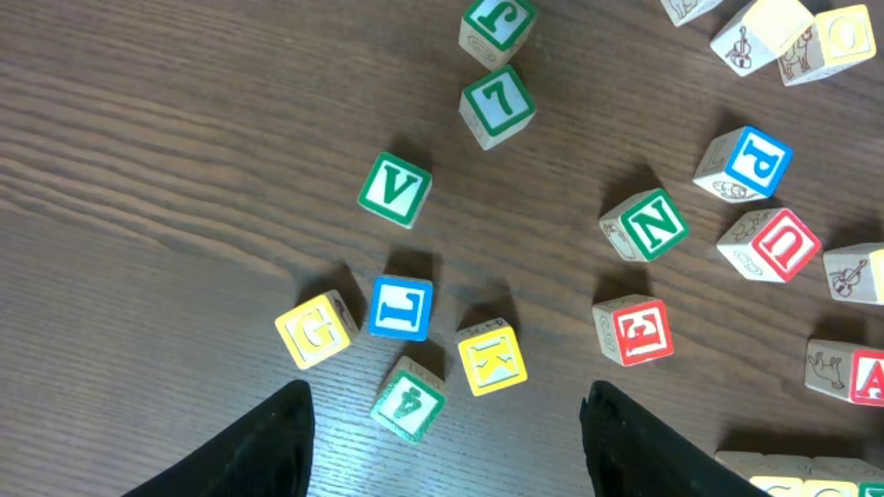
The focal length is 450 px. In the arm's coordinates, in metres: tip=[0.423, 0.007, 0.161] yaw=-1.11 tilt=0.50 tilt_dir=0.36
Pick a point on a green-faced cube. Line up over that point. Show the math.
Green-faced cube: pixel (645, 227)
Where the gripper would land: (428, 324)
Gap right in the image ~ 0.114 m
Gap up in the image ~ 0.053 m
Image right, in the arm's axes = (cos(yaw), sin(yaw)) = (cos(-1.11), sin(-1.11)) = (0.445, -0.896)
Image up, in the arm's axes = (-sin(yaw), cos(yaw)) = (0.896, 0.445)
Move = gap right * image right + gap up * image up = 0.114 * (0.445, -0.896) + 0.053 * (0.896, 0.445) = (0.098, -0.079) m
Goal = tip + move = (0.423, 0.007) + (0.098, -0.079) = (0.521, -0.072) m
Length of the move = sqrt(0.098**2 + (-0.079)**2) = 0.126 m
Lined up before the move (within 0.02 m)? 0.126 >= 0.02, so no
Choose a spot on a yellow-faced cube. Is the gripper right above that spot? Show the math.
Yellow-faced cube: pixel (318, 326)
Where the gripper would land: (428, 324)
Gap right in the image ~ -0.056 m
Gap up in the image ~ -0.001 m
Image right, in the arm's axes = (cos(yaw), sin(yaw)) = (cos(-1.11), sin(-1.11)) = (0.445, -0.896)
Image up, in the arm's axes = (-sin(yaw), cos(yaw)) = (0.896, 0.445)
Move = gap right * image right + gap up * image up = -0.056 * (0.445, -0.896) + (-0.001) * (0.896, 0.445) = (-0.026, 0.050) m
Goal = tip + move = (0.423, 0.007) + (-0.026, 0.050) = (0.397, 0.057) m
Length of the move = sqrt((-0.026)**2 + 0.050**2) = 0.056 m
Lined up (within 0.02 m)? 0.056 >= 0.02, so no
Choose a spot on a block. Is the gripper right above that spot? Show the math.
Block: pixel (499, 109)
Where the gripper would land: (428, 324)
Gap right in the image ~ 0.035 m
Gap up in the image ~ 0.113 m
Image right, in the arm's axes = (cos(yaw), sin(yaw)) = (cos(-1.11), sin(-1.11)) = (0.445, -0.896)
Image up, in the arm's axes = (-sin(yaw), cos(yaw)) = (0.896, 0.445)
Move = gap right * image right + gap up * image up = 0.035 * (0.445, -0.896) + 0.113 * (0.896, 0.445) = (0.117, 0.019) m
Goal = tip + move = (0.423, 0.007) + (0.117, 0.019) = (0.540, 0.026) m
Length of the move = sqrt(0.117**2 + 0.019**2) = 0.119 m
Lined up (within 0.02 m)? 0.119 >= 0.02, so no
